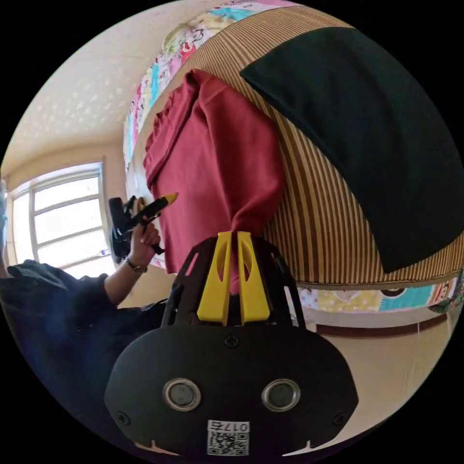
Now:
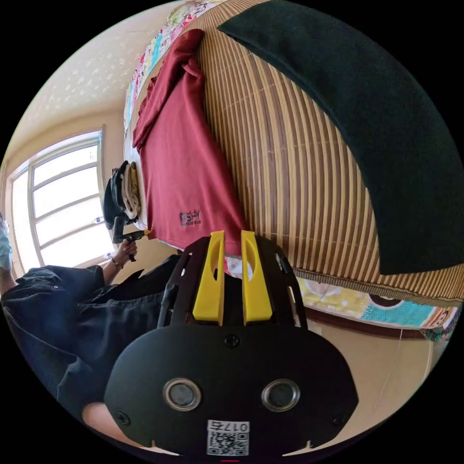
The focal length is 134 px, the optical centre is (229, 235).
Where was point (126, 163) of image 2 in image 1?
[134, 198]
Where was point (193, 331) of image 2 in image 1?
on the gripper
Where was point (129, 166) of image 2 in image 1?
[137, 201]
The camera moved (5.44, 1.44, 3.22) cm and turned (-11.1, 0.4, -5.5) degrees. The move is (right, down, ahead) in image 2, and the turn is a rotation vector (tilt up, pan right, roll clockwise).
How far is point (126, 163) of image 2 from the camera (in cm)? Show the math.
In image 1: (134, 198)
Lens distortion: too large to triangulate
Depth ~ 56.5 cm
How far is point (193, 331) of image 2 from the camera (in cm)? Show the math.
In image 1: it moves with the camera, so can't triangulate
Depth ~ 4.6 cm
